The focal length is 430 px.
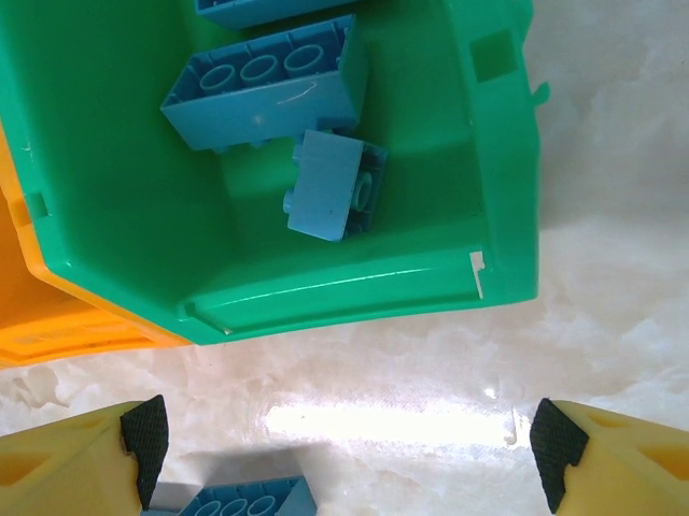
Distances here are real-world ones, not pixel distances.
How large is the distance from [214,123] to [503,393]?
0.465 feet

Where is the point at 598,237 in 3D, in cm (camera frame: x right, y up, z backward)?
(8.3, 0.8, -13.8)

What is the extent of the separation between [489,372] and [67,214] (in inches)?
5.76

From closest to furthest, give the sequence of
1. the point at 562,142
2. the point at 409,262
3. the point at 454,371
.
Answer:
1. the point at 409,262
2. the point at 562,142
3. the point at 454,371

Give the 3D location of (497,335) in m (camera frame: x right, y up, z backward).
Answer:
(0.056, -0.027, -0.155)

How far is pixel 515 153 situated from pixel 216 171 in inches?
5.06

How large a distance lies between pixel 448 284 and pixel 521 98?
60 mm

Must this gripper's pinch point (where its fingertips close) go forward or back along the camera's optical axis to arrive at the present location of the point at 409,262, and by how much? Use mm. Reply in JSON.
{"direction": "forward", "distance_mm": 23}

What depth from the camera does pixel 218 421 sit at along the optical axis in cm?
20.9

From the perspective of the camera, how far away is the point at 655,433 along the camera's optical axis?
2.85 inches

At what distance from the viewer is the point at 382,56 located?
0.148 m

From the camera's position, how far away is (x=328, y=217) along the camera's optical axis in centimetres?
13.1

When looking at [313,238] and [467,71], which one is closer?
[467,71]

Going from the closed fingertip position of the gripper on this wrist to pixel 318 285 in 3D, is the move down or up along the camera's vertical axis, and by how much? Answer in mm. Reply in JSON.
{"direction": "up", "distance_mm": 29}

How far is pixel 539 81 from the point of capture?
0.444ft

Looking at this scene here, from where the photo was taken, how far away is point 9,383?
0.858 ft

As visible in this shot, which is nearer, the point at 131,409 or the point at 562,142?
the point at 131,409

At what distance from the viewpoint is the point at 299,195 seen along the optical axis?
133mm

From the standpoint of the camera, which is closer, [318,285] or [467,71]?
[467,71]

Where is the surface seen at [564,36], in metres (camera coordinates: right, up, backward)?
(0.069, 0.071, -0.131)

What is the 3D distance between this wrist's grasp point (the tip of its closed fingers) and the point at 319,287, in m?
0.044

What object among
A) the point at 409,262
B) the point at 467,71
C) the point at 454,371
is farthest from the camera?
the point at 454,371

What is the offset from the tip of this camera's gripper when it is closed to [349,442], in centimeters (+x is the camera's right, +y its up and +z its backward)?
(0.1, -4.4, -9.2)

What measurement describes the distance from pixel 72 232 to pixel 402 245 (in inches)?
3.56

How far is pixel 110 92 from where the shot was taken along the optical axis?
12.8 centimetres

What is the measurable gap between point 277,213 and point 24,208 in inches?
3.27

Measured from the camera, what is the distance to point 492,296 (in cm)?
11.9
